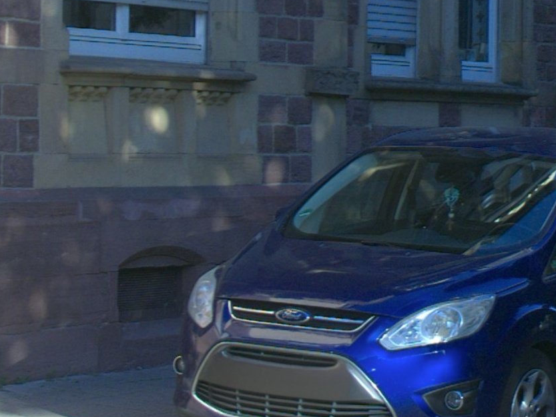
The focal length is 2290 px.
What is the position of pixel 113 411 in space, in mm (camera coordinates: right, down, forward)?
(-897, 1102, 12539)

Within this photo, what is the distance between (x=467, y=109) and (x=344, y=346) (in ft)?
24.4

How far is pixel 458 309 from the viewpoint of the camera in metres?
10.6

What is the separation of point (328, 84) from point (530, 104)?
3.40 metres

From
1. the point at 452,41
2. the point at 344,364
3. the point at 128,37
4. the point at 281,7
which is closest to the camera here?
the point at 344,364

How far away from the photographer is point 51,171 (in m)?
13.1

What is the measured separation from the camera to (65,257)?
43.1 feet

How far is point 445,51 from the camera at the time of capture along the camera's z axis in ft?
57.4

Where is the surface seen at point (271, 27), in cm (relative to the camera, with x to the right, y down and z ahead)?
(-4, -118, 1492)

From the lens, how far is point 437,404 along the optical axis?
10.2m

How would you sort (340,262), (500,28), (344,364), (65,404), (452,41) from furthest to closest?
(500,28)
(452,41)
(65,404)
(340,262)
(344,364)

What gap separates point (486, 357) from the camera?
10343 mm

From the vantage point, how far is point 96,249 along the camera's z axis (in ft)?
43.9

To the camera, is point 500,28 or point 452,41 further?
point 500,28

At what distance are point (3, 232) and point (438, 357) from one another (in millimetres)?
3322

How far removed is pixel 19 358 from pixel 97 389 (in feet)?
2.26

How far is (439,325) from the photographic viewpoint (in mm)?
10338

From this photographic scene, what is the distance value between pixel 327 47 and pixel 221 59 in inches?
37.5

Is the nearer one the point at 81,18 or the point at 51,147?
the point at 51,147

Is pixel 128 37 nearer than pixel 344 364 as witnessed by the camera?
No

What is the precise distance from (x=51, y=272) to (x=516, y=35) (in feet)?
22.1

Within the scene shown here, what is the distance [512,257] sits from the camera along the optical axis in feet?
37.3

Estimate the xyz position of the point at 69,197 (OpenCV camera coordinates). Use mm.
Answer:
(-1208, -66, 13297)
